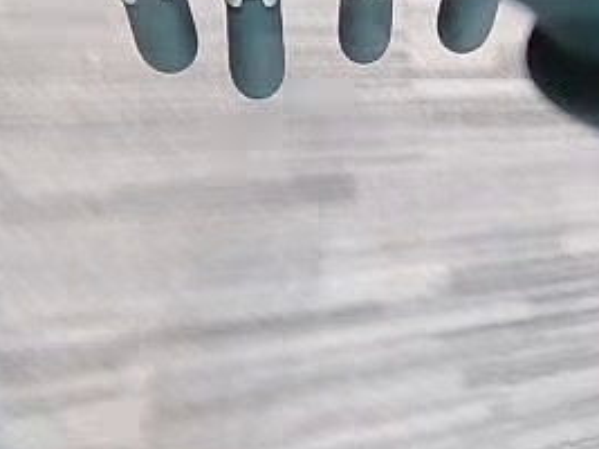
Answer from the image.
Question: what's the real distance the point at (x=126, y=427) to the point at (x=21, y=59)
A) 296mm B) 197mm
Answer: A

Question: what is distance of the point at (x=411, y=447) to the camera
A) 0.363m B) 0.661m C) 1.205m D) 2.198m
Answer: B

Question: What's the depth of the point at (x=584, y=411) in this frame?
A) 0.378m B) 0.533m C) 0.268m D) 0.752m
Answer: D

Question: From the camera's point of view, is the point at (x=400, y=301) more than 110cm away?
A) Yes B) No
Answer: B

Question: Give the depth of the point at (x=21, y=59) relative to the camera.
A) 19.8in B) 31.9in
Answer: A

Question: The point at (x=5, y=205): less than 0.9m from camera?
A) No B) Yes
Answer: B

